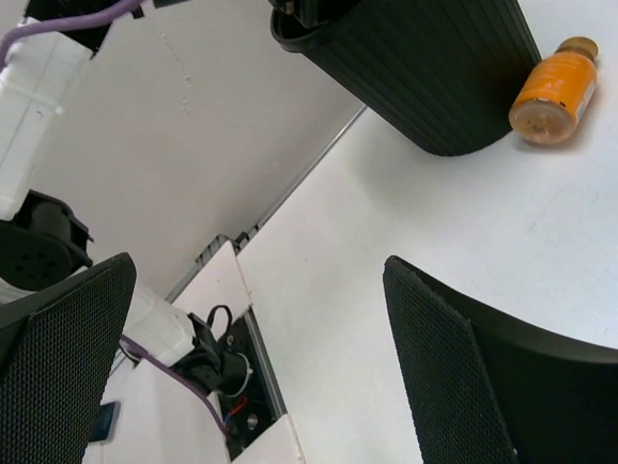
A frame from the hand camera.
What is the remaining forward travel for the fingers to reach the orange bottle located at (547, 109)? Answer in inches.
Close to 10.4 inches.

